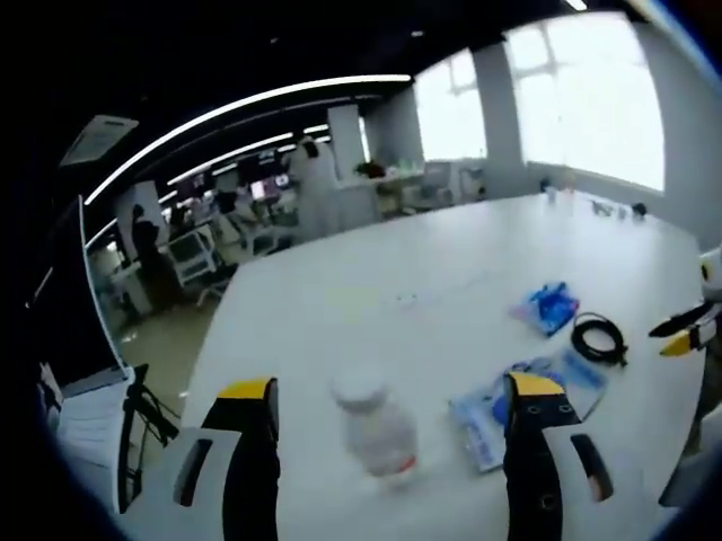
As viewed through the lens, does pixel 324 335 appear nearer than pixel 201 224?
Yes

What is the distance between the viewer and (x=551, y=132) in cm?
173.0

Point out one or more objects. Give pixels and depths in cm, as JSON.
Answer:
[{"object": "white table", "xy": [339, 304], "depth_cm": 51.5}]

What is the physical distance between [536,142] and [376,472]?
9.811ft

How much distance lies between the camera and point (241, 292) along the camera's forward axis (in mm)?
647

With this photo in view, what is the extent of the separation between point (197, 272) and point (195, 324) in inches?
22.79

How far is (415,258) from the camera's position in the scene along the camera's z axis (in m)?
0.67

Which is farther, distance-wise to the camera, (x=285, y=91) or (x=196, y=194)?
(x=285, y=91)

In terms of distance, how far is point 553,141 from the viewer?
5.772 feet

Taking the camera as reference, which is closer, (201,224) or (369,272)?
(369,272)

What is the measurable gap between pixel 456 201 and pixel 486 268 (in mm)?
2595

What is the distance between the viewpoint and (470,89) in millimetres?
2425

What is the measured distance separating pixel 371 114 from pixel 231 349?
683.7cm

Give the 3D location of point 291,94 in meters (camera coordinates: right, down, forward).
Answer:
(-1.852, -3.620, 3.441)

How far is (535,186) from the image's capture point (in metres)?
2.23

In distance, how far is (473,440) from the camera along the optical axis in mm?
200

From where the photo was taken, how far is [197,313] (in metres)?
2.18

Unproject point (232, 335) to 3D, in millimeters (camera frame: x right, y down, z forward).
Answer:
(-350, 134, 459)
